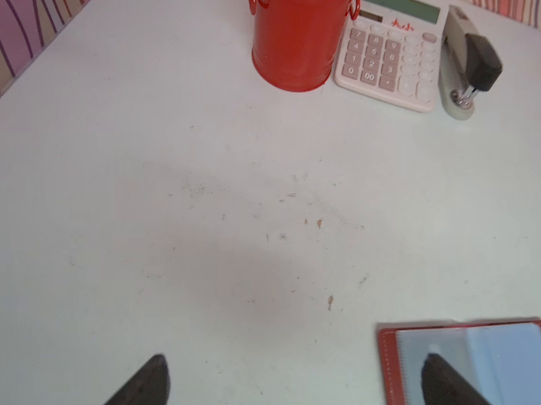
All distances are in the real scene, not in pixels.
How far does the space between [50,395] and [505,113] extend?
1.640 ft

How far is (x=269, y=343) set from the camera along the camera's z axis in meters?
0.232

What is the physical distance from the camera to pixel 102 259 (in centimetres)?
24.6

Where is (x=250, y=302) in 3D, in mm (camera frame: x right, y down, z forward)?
(-14, 72, 242)

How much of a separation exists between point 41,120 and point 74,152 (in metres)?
0.044

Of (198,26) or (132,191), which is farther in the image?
(198,26)

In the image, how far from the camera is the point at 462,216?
0.956ft

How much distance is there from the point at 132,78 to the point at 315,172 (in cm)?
20.1

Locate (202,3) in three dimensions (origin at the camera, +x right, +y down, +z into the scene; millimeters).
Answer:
(-79, -223, 374)

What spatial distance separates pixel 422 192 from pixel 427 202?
1.1 centimetres

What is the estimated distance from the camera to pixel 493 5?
469 mm

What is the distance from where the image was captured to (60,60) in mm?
318

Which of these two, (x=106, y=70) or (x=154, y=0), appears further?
(x=154, y=0)

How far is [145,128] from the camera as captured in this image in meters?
0.296

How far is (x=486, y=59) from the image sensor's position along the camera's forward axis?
0.302m

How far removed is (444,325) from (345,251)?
98 millimetres

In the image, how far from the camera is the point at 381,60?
0.342 meters

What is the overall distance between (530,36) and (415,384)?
50.0 centimetres

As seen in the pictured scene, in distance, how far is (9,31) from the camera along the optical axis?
1.114ft

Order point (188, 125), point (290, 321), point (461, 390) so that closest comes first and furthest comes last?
1. point (461, 390)
2. point (290, 321)
3. point (188, 125)

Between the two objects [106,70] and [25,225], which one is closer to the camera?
[25,225]

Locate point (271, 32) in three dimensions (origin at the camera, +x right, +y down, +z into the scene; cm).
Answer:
(0.2, -14.8, 28.8)

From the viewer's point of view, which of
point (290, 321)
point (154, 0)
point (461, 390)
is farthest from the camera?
point (154, 0)
